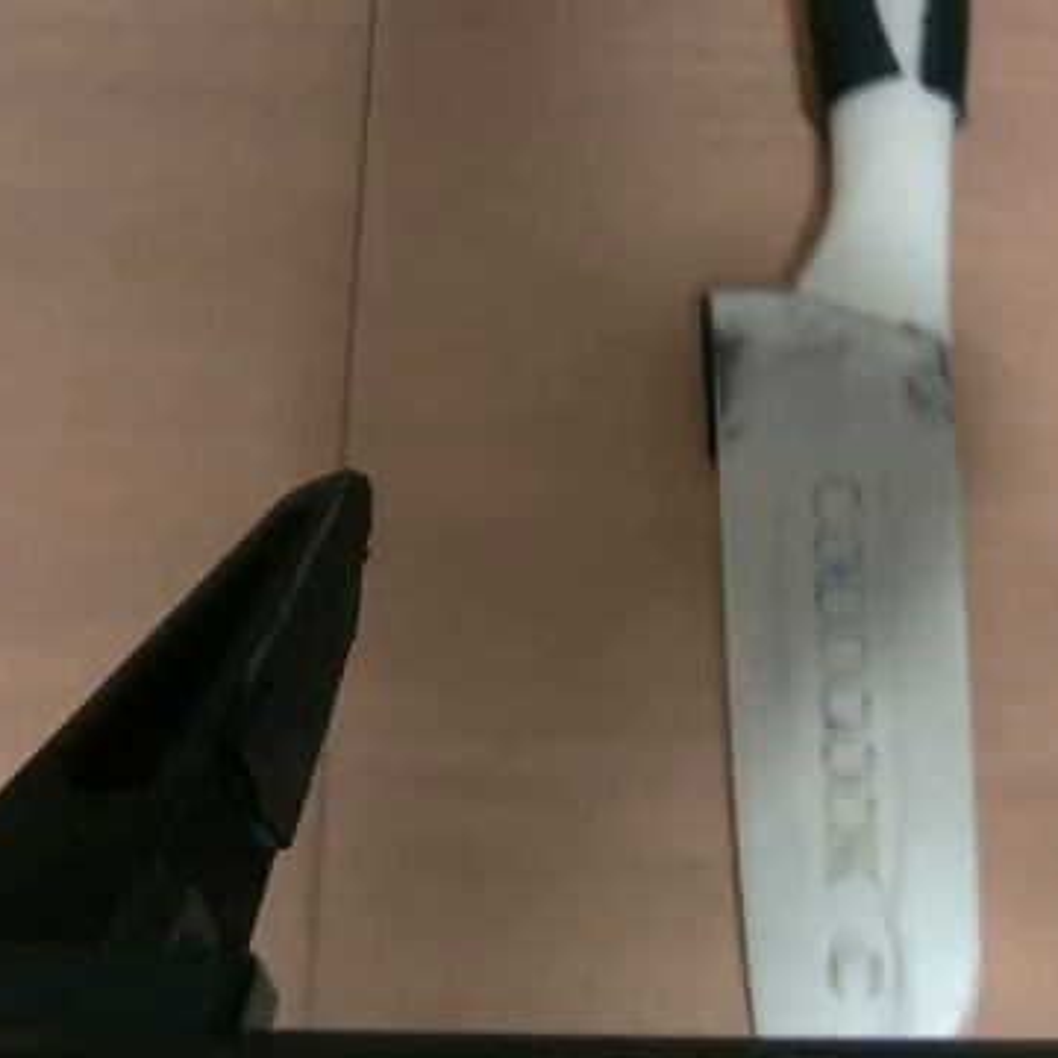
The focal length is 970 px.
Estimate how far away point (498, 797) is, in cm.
17.1
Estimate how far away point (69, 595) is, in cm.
17.4
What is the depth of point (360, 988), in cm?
16.4
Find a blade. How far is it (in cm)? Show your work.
Position in the image: (839, 474)
Edge pixels: (730, 668), (965, 655)
Span in pixels = √((965 − 730)² + (668 − 655)²) = 235 px
Real span ≈ 4.4 cm
Distance = focal length × real span / span in pixels = 970 × 4.4 / 235 = 18.2 cm
